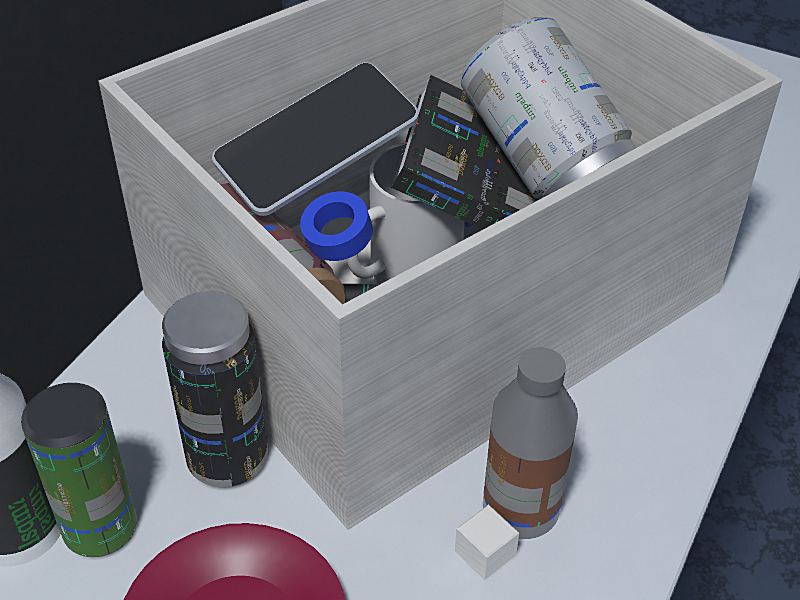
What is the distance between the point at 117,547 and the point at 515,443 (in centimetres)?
29.0

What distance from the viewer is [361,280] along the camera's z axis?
992 millimetres

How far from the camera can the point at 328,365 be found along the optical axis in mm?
705

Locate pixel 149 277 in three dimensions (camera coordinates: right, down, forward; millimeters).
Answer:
(-208, -19, 945)

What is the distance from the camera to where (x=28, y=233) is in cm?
124.8

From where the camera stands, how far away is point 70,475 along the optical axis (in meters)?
0.725

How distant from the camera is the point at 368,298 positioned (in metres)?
0.672

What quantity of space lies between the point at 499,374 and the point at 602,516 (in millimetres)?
128

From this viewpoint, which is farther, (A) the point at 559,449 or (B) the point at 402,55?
(B) the point at 402,55

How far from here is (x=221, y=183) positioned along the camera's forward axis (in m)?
0.950

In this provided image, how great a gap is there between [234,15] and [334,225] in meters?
0.546

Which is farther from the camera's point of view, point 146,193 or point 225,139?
point 225,139

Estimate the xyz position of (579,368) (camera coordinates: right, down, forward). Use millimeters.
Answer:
(143, 54, 902)

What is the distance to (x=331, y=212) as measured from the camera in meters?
0.878

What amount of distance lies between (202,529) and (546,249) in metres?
0.316

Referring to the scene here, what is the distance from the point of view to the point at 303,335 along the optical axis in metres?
0.717

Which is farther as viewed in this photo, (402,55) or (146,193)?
(402,55)

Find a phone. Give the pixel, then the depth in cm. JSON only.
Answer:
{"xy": [314, 138], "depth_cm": 89.1}
